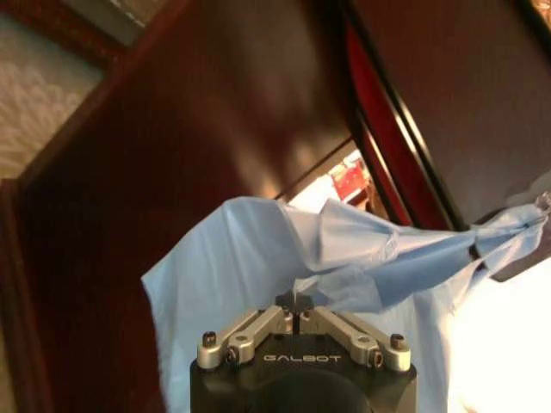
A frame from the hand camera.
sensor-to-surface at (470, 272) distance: 24 centimetres.
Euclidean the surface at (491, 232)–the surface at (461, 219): 3 centimetres.
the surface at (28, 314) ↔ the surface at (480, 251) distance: 63 centimetres.
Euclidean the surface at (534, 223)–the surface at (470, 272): 7 centimetres.
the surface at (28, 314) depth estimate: 45 centimetres.
